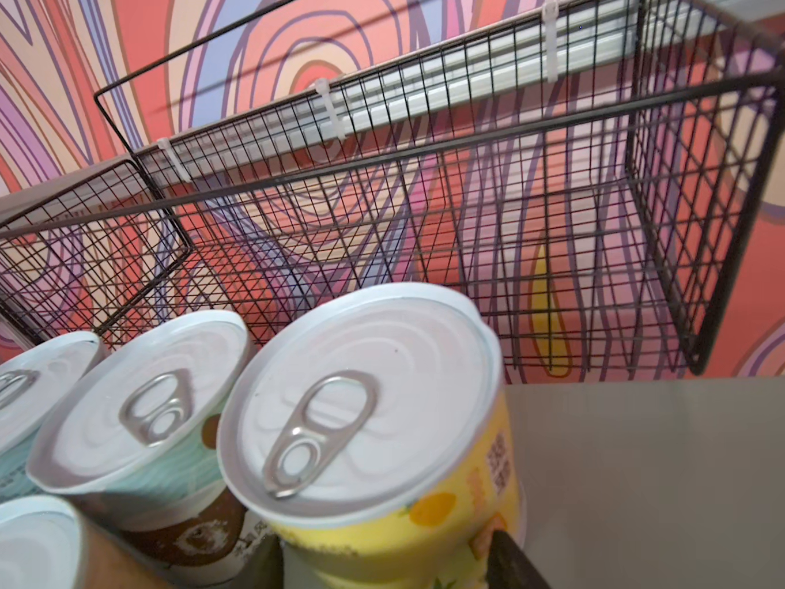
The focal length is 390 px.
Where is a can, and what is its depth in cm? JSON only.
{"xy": [364, 438], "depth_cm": 8.3}
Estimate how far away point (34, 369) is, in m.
0.17
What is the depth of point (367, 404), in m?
0.09
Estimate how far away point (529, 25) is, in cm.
20.0
